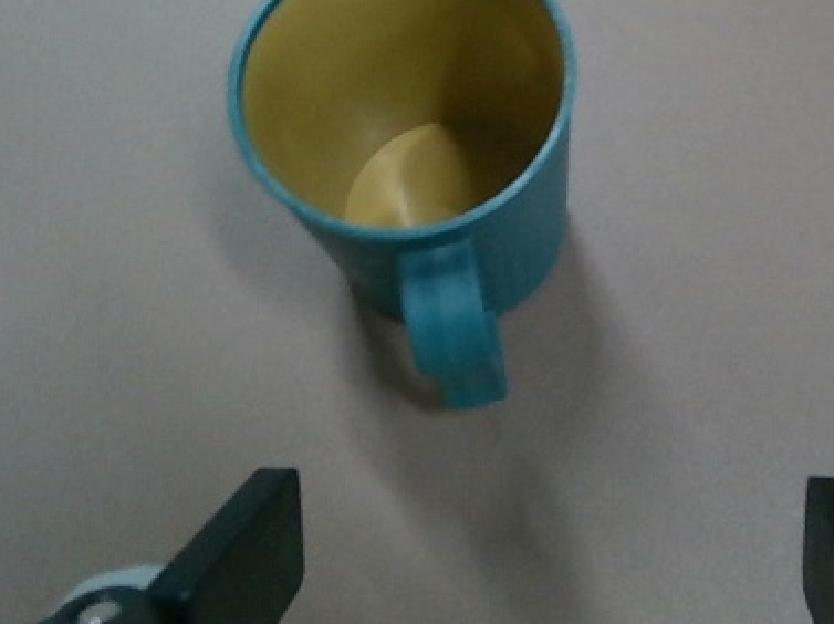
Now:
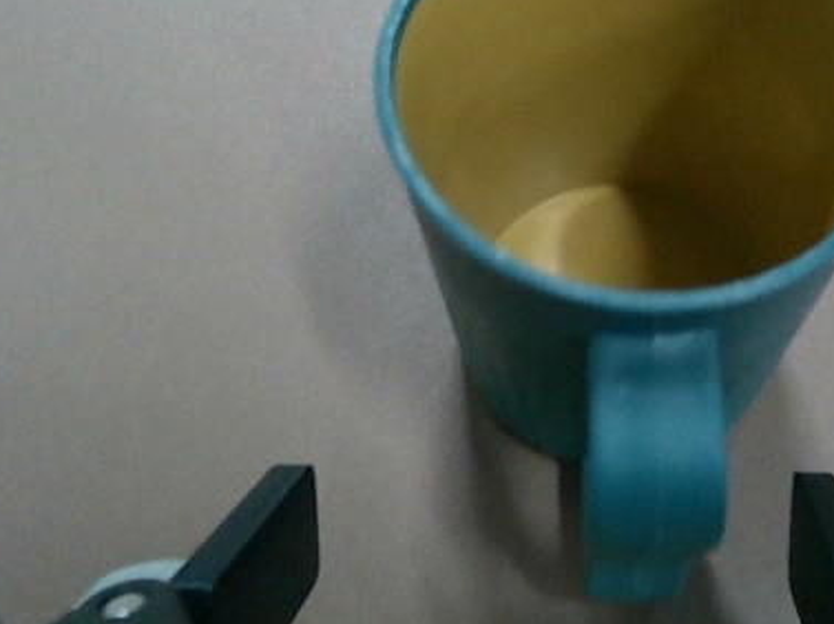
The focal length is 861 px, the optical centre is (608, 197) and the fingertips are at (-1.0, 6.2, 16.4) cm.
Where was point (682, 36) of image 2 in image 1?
[445, 21]
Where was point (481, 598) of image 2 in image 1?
[387, 426]
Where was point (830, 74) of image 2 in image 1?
[535, 35]
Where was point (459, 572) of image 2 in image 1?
[369, 412]
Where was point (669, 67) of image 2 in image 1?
[447, 40]
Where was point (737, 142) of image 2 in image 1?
[507, 80]
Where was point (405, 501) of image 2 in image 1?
[324, 375]
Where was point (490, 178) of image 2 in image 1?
[333, 146]
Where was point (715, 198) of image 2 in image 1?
[509, 116]
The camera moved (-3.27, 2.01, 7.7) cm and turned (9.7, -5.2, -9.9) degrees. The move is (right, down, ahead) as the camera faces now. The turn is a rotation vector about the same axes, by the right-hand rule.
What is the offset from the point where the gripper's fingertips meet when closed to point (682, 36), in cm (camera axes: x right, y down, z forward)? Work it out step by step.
Same point in image 1: (445, 21)
Lens distortion: small
Without the rotation = (445, 21) rotated by (-9.7, 5.2, 9.9) degrees = (546, 152)
Parallax in x = 546 − 682 = -136 px
Pixels from centre = 546 − 608 = -62 px
Depth = (focal length × move right − pixels from centre × move ahead) ÷ parallax = (861 × (-3.27) − (-62) × 7.7) ÷ (-136) = (-2815.47 − (-477.4)) ÷ (-136) = -2338.07 ÷ (-136) = 17.2 cm
Right of the camera = (x − centre x) × depth ÷ focal length = (682 − 608) × 17.2 ÷ 861 = 1.5 cm
Down from the camera = (y − centre y) × depth ÷ focal length = (36 − 197) × 17.2 ÷ 861 = -3.2 cm
From the fingertips = (right, down, depth) − fingertips = (1.5, -3.2, 17.2) − (-1.0, 6.2, 16.4) = (2.5, -9.4, 0.8) cm
Would the fingertips close on that exact spot? no
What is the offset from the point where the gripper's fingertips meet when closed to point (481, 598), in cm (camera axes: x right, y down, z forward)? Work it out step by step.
Same point in image 1: (387, 426)
Lens distortion: small
Without the rotation = (387, 426) rotated by (-9.7, 5.2, 9.9) degrees = (408, 546)
Parallax in x = 408 − 481 = -73 px
Pixels from centre = 408 − 608 = -200 px
Depth = (focal length × move right − pixels from centre × move ahead) ÷ parallax = (861 × (-3.27) − (-200) × 7.7) ÷ (-73) = (-2815.47 − (-1540)) ÷ (-73) = -1275.47 ÷ (-73) = 17.5 cm
Right of the camera = (x − centre x) × depth ÷ focal length = (481 − 608) × 17.5 ÷ 861 = -2.6 cm
Down from the camera = (y − centre y) × depth ÷ focal length = (598 − 197) × 17.5 ÷ 861 = 8.2 cm
From the fingertips = (right, down, depth) − fingertips = (-2.6, 8.2, 17.5) − (-1.0, 6.2, 16.4) = (-1.6, 2.0, 1.1) cm
Would the fingertips close on that exact spot? no
